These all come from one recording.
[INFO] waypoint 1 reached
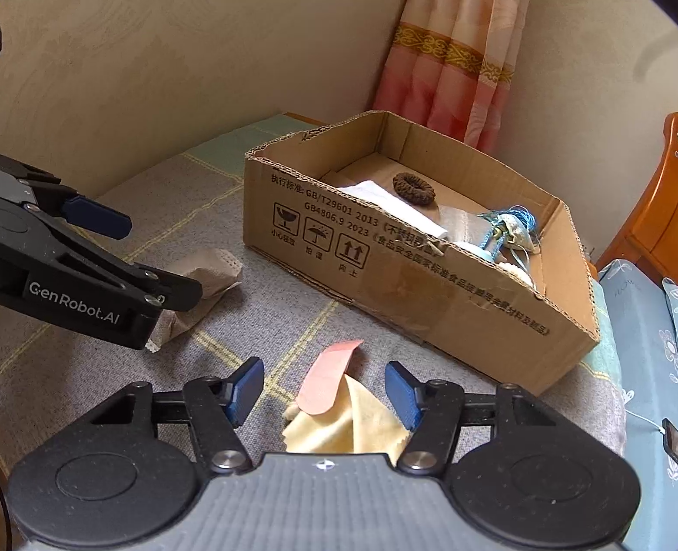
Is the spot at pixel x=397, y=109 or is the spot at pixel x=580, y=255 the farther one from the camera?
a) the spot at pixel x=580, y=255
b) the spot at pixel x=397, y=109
b
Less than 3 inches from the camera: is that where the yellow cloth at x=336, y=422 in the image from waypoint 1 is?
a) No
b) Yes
a
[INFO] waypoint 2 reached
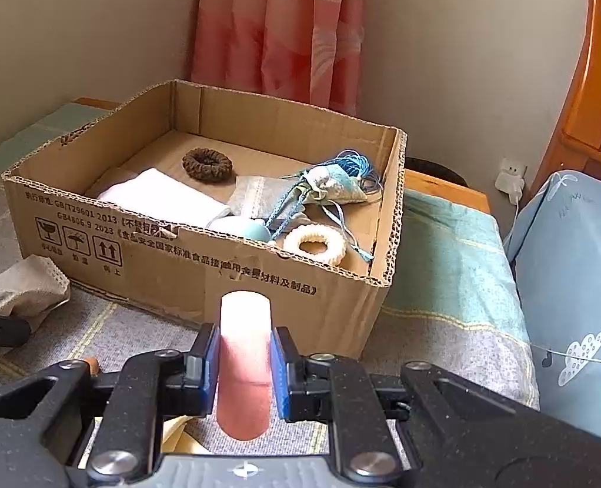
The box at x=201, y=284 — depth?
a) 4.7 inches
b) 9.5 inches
b
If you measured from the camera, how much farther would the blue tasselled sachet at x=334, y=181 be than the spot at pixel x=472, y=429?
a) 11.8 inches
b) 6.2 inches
a
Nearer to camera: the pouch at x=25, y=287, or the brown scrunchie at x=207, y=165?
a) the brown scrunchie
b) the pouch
b
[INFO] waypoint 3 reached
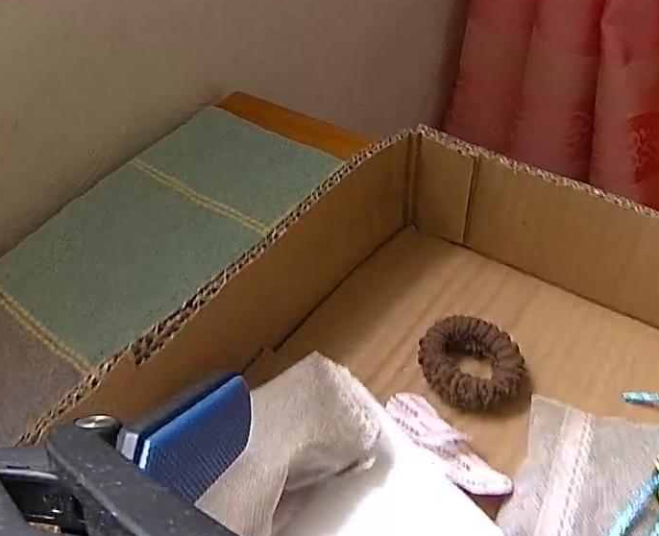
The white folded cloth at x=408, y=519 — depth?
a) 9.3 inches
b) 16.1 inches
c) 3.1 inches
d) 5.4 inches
a
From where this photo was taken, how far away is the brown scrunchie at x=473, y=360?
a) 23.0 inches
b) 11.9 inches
b
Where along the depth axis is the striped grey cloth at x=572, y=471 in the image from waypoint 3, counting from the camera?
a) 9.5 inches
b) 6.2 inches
a
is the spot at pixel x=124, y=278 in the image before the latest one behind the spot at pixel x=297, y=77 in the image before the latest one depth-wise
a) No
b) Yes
a
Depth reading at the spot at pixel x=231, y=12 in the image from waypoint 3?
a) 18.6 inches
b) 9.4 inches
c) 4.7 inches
a
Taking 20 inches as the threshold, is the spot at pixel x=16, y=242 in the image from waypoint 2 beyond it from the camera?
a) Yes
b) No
b
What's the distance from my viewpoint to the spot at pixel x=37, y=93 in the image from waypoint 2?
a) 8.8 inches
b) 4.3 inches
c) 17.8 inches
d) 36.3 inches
c
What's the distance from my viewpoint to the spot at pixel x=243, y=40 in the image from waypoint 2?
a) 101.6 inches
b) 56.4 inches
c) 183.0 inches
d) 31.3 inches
d
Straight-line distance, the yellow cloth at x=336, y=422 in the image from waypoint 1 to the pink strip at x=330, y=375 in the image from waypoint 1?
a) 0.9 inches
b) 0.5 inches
a
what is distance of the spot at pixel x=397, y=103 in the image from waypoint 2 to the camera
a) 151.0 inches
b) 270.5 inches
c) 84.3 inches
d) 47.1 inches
d
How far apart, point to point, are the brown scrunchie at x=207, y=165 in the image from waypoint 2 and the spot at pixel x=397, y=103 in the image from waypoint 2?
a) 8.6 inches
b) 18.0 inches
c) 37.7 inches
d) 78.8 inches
c
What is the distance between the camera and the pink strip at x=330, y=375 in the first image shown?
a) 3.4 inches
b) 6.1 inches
b
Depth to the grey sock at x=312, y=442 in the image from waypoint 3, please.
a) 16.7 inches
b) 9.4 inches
b
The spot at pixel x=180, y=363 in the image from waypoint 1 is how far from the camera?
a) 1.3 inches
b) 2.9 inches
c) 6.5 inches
c
